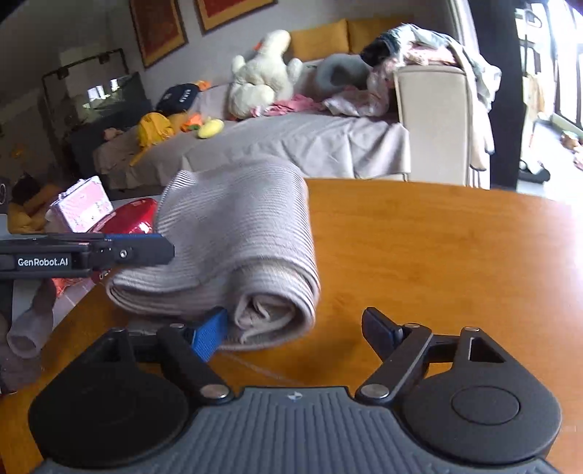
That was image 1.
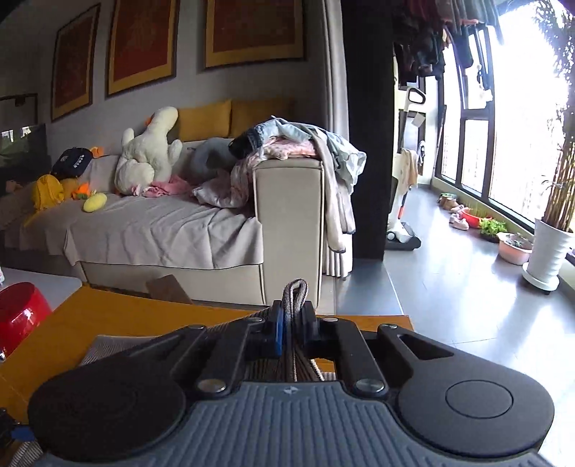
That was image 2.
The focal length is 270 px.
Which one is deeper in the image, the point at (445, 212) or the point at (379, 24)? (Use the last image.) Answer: the point at (445, 212)
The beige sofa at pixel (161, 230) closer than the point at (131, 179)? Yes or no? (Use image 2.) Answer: yes
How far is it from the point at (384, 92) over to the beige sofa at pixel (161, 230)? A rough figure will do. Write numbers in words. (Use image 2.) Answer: one hundred twenty-one centimetres
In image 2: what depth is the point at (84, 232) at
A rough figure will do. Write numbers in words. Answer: one hundred four centimetres
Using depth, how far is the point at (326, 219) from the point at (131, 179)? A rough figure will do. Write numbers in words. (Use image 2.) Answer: one hundred nineteen centimetres
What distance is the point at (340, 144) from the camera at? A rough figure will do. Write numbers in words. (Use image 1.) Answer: eighty-eight centimetres
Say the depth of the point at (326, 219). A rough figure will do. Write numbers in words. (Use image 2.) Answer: one hundred centimetres
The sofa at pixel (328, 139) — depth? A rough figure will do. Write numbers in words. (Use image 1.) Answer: eighty-nine centimetres
